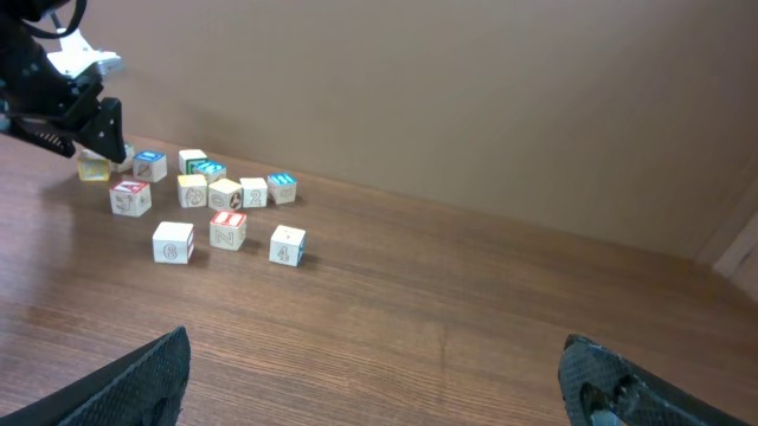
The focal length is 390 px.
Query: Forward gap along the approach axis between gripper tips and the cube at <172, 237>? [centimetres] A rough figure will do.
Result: 25 centimetres
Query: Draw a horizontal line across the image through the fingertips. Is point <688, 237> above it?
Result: Yes
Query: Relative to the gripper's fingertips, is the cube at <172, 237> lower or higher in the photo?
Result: Higher
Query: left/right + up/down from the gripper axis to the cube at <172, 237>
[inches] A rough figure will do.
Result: Left by 8 inches; down by 4 inches
